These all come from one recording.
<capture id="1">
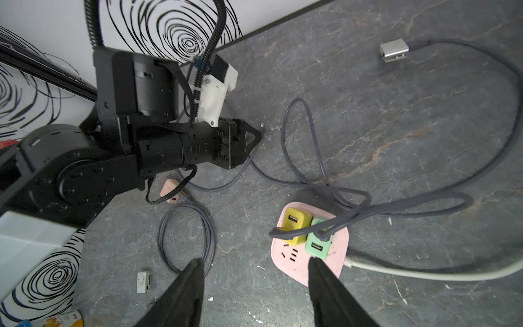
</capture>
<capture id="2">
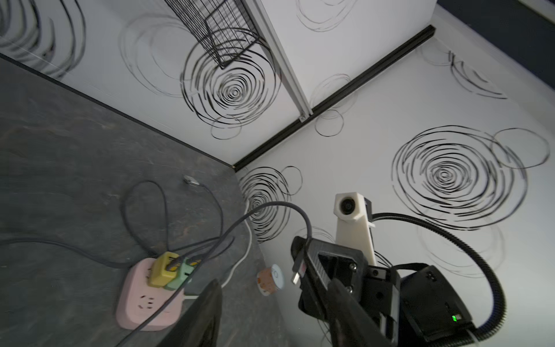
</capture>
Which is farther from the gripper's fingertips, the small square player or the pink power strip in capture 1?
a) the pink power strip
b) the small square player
b)

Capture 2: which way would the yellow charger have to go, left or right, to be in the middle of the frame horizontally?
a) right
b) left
a)

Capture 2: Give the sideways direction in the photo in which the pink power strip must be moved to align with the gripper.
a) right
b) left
a)

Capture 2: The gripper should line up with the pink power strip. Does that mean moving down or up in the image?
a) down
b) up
a)

